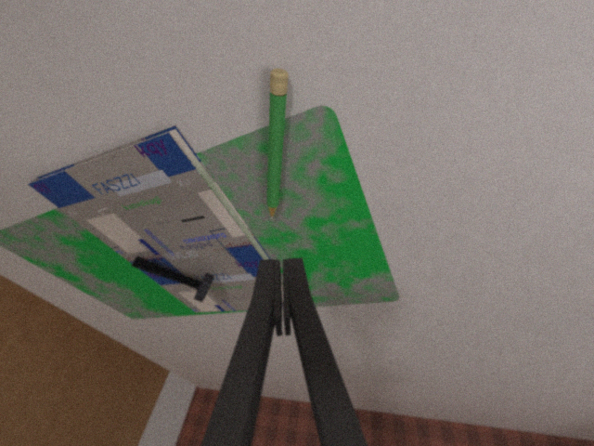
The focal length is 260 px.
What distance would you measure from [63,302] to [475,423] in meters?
0.921

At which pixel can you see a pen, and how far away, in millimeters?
(276, 135), 154 millimeters

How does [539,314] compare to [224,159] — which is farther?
[539,314]

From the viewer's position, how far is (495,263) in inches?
8.66

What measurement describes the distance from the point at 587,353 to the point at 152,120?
503mm

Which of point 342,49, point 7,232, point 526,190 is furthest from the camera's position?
point 7,232

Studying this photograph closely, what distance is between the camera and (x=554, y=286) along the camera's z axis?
0.230m

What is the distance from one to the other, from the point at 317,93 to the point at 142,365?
0.975 m

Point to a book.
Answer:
(162, 216)

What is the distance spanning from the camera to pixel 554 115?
0.134 metres

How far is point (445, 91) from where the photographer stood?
0.438 feet

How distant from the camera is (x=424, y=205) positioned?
18.8 centimetres

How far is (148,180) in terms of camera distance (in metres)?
0.195

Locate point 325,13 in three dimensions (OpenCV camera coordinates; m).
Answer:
(0.013, -0.094, 0.118)

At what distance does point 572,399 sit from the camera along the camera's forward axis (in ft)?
1.389

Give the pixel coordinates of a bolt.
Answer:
(176, 277)

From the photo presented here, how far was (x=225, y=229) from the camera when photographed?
0.733 ft

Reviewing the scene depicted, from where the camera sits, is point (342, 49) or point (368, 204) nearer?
point (342, 49)

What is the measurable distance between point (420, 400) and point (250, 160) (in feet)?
2.095

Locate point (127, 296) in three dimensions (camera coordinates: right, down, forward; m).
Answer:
(-0.249, 0.108, 0.388)
